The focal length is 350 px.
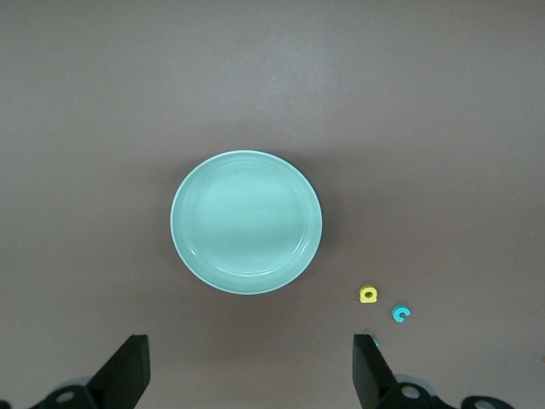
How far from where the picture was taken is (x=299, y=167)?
0.460 m

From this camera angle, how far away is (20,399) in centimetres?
55.4

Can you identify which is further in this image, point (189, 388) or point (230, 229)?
point (189, 388)

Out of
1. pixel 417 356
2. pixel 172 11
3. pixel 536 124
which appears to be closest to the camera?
pixel 172 11

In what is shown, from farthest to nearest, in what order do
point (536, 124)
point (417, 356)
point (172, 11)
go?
point (417, 356) → point (536, 124) → point (172, 11)

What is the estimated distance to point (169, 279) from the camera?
1.642 feet

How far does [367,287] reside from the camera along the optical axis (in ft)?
1.650

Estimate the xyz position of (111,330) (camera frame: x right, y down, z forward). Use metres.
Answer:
(-0.246, 0.193, 0.522)

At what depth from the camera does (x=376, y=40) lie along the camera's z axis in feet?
1.383

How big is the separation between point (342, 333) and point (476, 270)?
8.64 inches

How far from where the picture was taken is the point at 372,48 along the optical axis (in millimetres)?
424

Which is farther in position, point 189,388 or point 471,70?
point 189,388

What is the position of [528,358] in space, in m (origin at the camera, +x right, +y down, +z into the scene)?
(0.409, 0.246, 0.542)

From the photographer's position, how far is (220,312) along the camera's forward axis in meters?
0.515

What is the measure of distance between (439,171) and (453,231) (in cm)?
9.2

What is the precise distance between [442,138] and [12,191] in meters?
0.579

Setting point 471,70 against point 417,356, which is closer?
point 471,70

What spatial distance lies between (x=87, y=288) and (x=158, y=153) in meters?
0.232

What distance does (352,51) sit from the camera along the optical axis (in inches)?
16.72

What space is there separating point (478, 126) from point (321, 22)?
24.2 cm

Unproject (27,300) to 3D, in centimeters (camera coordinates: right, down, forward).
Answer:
(-36.4, 14.2, 50.7)

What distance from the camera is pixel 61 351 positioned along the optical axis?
531mm

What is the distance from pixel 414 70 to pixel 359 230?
0.716 feet
